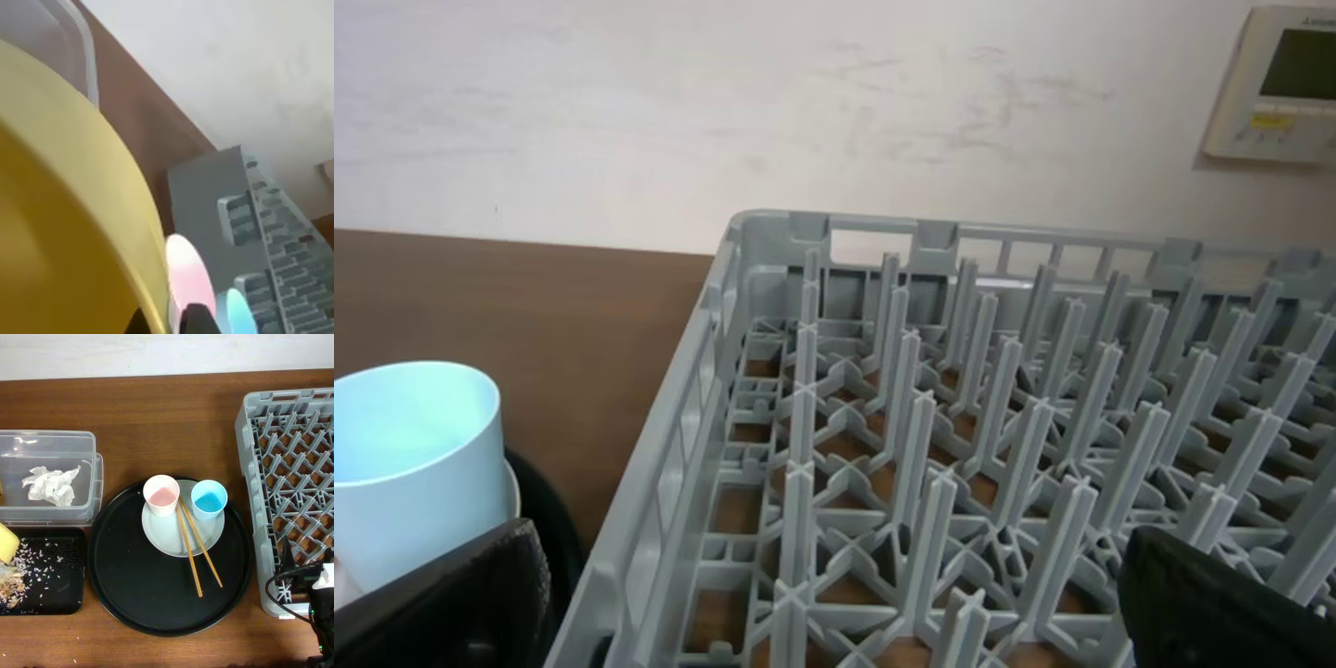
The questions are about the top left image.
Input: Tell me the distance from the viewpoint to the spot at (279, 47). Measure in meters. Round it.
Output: Roughly 0.80 meters from the viewpoint.
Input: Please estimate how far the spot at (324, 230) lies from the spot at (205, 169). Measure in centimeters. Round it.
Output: Approximately 61 centimeters.
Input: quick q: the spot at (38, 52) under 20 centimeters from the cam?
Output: No.
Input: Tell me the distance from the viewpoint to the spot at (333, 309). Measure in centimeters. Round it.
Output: 105 centimeters.
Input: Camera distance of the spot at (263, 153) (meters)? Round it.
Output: Approximately 1.04 meters.
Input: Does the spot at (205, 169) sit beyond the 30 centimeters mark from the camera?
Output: Yes.
